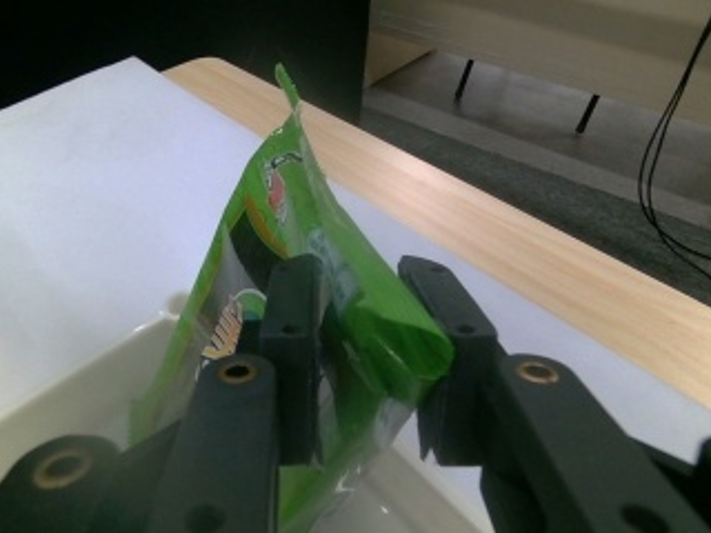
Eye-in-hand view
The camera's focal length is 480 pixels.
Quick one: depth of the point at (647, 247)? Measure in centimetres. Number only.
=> 125.4
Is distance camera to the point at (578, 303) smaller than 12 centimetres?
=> No
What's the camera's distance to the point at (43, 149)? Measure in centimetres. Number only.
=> 35.3
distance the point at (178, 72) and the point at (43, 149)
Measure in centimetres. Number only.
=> 17.3
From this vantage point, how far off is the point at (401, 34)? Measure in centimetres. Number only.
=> 157.9
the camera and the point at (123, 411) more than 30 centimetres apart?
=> No
